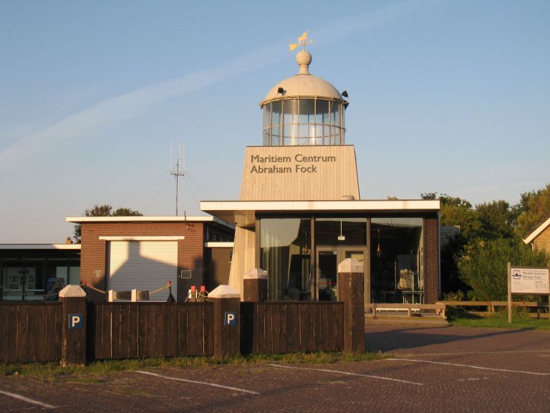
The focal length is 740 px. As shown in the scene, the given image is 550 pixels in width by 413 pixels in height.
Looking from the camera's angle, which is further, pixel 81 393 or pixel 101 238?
pixel 101 238

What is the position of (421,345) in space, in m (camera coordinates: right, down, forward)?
(3.18, 3.01, 16.00)

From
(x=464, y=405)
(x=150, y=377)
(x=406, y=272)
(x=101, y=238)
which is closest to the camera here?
(x=464, y=405)

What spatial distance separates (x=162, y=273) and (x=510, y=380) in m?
23.4

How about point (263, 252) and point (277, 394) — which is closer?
point (277, 394)

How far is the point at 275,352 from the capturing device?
13.6 metres

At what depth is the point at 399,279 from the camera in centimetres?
2427

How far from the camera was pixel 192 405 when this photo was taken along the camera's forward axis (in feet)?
30.1

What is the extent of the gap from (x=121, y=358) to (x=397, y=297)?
1323 centimetres

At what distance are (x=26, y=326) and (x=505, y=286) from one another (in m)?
17.5

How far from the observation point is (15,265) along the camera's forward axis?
37250 millimetres

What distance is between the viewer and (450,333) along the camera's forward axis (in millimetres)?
19312

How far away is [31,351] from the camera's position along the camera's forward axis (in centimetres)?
1238

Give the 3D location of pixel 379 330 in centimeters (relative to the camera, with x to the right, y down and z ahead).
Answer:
(287, 338, 2012)

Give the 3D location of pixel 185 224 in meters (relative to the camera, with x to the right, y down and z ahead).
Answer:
(-3.97, 0.78, 32.75)

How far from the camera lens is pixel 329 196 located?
26.1 m

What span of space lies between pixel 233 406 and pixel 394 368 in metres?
4.16

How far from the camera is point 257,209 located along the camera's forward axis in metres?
23.8

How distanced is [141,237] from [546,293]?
1726cm

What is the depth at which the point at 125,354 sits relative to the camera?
12805 mm

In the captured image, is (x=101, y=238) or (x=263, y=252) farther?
(x=101, y=238)

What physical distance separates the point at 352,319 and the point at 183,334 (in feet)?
10.4

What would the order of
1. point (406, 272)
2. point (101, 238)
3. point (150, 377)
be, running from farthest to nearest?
point (101, 238) → point (406, 272) → point (150, 377)
